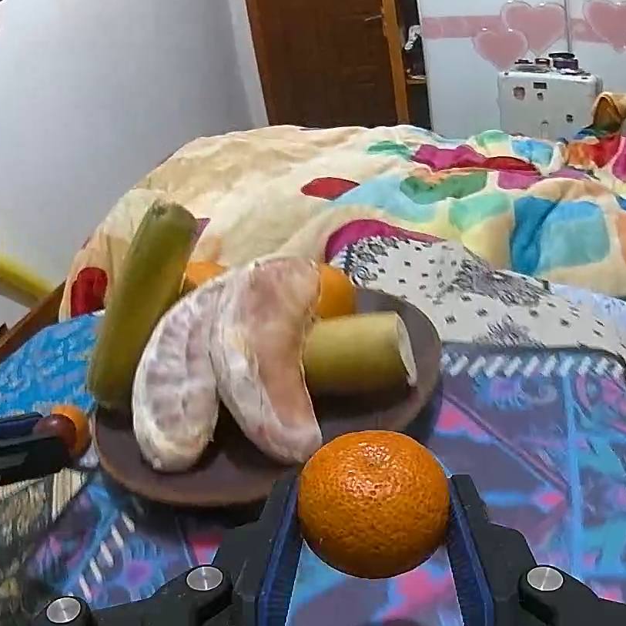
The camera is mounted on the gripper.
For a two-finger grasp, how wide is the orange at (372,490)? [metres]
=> Roughly 0.035 metres.
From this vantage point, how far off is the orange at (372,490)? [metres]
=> Roughly 0.102 metres.
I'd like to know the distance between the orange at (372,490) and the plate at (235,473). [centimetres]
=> Roughly 12.1 centimetres.
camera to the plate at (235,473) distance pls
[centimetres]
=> Roughly 20.6 centimetres.
